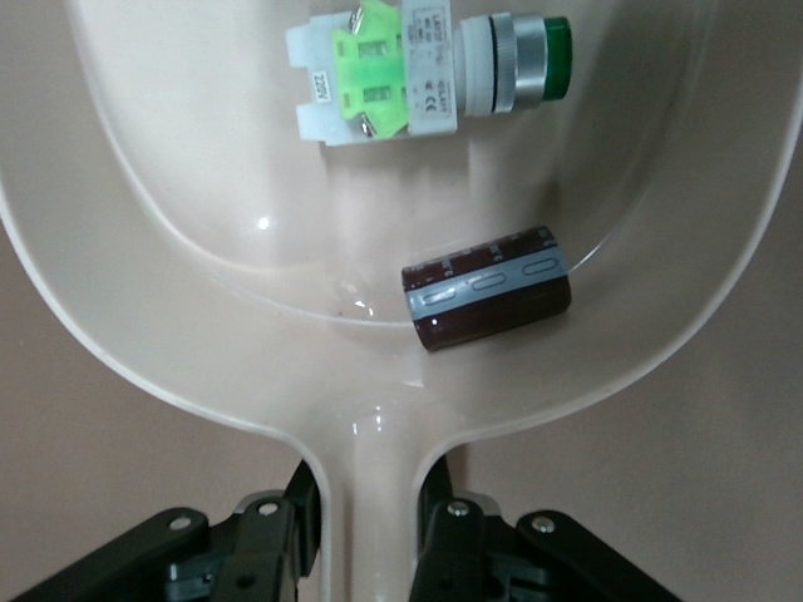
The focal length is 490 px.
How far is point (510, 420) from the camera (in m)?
0.142
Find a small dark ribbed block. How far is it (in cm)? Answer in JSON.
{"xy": [488, 286], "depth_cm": 17.5}
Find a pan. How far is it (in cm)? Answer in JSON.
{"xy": [164, 238], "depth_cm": 18.3}
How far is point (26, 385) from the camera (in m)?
0.217
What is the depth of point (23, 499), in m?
0.229
